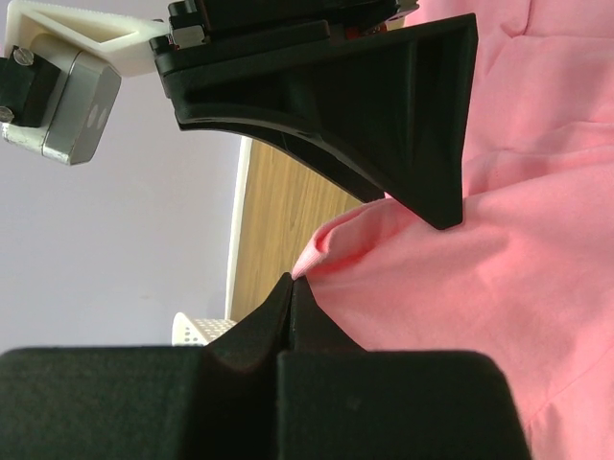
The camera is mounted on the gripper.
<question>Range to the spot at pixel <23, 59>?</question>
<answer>Looking through the camera, the spot at pixel <23, 59> is about 11.5 centimetres away.</answer>
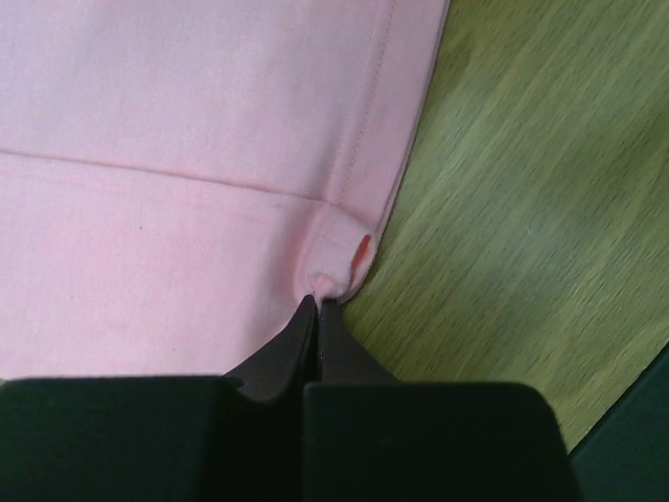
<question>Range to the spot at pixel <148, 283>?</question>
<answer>Looking through the camera, the spot at pixel <148, 283> is about 16.5 centimetres away.</answer>
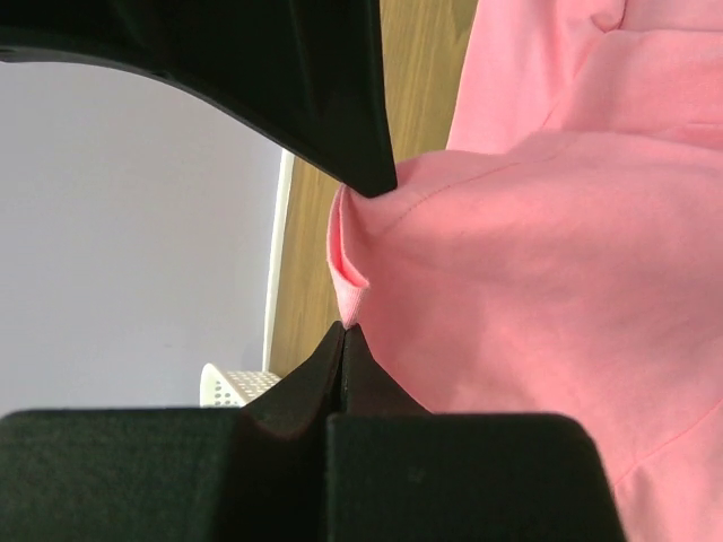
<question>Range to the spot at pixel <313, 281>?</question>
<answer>Looking through the camera, the spot at pixel <313, 281> is about 47.8 centimetres away.</answer>
